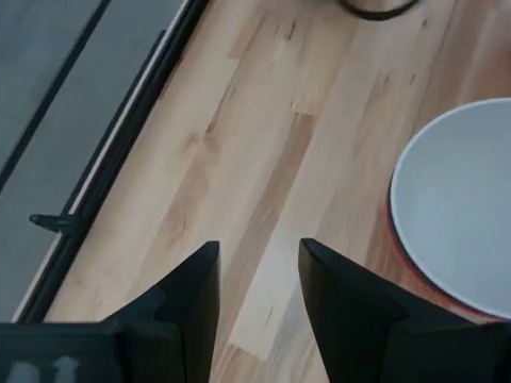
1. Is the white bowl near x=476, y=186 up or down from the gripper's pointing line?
Down.
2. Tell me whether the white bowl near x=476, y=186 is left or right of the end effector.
Right.
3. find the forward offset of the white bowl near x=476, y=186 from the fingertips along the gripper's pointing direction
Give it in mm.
181 millimeters.
